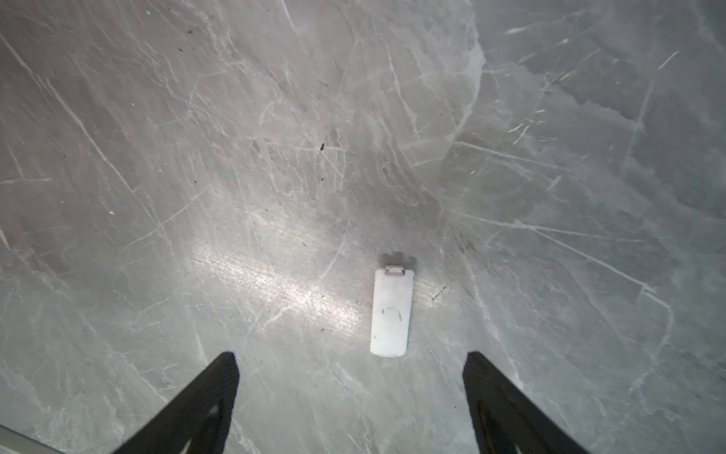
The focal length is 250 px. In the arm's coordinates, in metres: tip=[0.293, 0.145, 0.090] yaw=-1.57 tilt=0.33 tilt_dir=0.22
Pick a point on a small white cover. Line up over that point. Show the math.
Small white cover: at (391, 312)
Spot straight below the gripper: (360, 282)
Error right in the image ≈ 0.021 m
Error up in the image ≈ -0.016 m
Image right, in the arm's axes = (cos(yaw), sin(yaw)) = (cos(-1.57), sin(-1.57)) = (0.001, -1.000)
Image up, in the arm's axes = (-sin(yaw), cos(yaw)) = (1.000, 0.001)
Move = error right × image right + error up × image up = 0.021 × (0.001, -1.000) + (-0.016) × (1.000, 0.001) = (-0.016, -0.021) m
New position = tip + move = (0.293, 0.145) + (-0.016, -0.021) = (0.277, 0.124) m
Length of the move = √((-0.016)² + (-0.021)²) = 0.026 m
Lined up before moving (within 0.02 m)? 0.026 ≥ 0.02, so no
